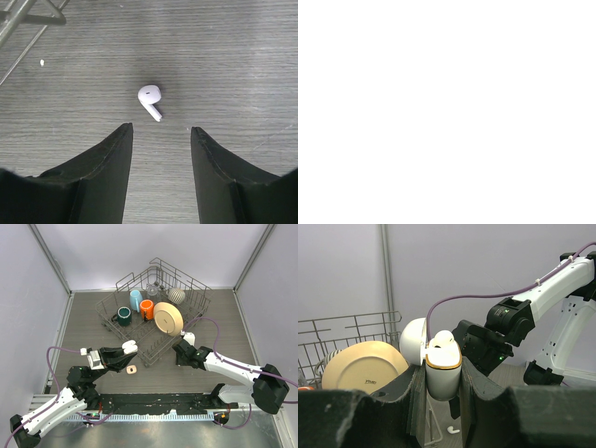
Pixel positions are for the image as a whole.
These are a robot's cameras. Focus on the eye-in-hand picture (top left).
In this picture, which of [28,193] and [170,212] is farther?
[170,212]

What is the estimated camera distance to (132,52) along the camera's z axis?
0.189 m

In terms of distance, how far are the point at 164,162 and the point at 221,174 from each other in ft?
0.473

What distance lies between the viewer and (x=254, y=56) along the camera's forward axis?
17.6cm

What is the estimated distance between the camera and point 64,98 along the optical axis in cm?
21.0

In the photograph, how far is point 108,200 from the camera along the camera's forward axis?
0.092 meters

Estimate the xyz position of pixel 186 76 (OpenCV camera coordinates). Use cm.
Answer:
(3.0, -2.9, 18.9)

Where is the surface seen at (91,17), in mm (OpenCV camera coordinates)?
(-44, -73, 185)

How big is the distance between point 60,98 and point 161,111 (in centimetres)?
8.7

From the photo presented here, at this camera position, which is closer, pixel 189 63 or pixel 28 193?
pixel 28 193

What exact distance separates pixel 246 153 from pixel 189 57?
3.80 inches

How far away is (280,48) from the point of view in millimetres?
172

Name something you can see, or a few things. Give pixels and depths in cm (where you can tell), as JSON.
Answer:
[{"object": "grey wire dish rack", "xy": [11, 13]}, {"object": "short stem", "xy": [150, 99], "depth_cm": 18.7}, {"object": "dark wood-grain table", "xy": [274, 31], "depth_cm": 16.9}]

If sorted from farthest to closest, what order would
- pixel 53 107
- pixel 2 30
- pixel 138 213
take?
pixel 138 213 > pixel 53 107 > pixel 2 30

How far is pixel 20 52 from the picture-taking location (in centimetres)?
20.3

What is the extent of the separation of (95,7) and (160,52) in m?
0.060

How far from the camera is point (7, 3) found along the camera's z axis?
191 millimetres

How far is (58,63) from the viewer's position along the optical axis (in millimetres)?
201
